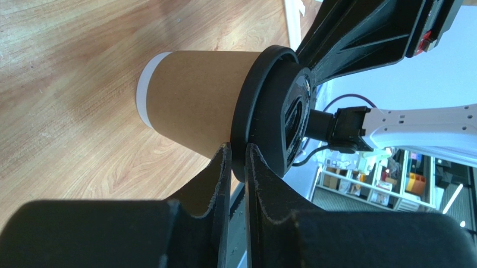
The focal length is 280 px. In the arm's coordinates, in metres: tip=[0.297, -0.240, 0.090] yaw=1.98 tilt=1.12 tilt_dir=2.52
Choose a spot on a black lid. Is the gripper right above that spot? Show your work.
Black lid: at (269, 110)
Going straight down, the gripper lands at: (198, 139)
Error right in the picture ≈ 0.013 m
Error up in the picture ≈ 0.020 m
Picture right, in the arm's axes = (cos(yaw), sin(yaw)) = (cos(1.98), sin(1.98)) = (-0.398, 0.917)
Picture up, in the arm's axes = (-sin(yaw), cos(yaw)) = (-0.917, -0.398)
Move = error right × picture right + error up × picture up = 0.013 × (-0.398, 0.917) + 0.020 × (-0.917, -0.398) = (-0.024, 0.004) m
New position = tip + move = (0.297, -0.240) + (-0.024, 0.004) = (0.273, -0.236) m
Distance to move = √((-0.024)² + 0.004²) = 0.024 m
Lined up (within 0.02 m)? 0.024 ≥ 0.02, so no
